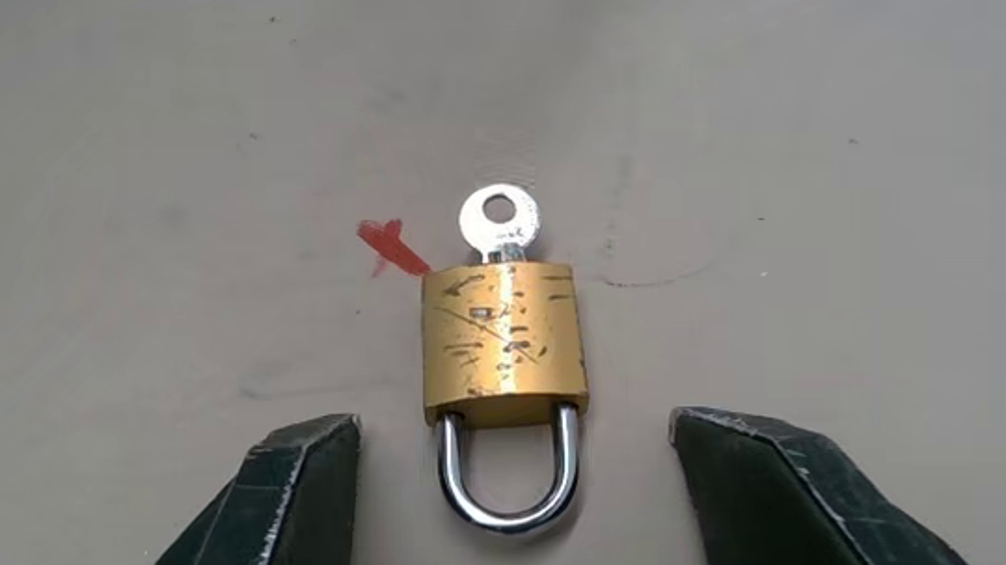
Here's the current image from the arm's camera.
From the image, the width of the small brass padlock @ column 502, row 342 is estimated at 0.9 inches.
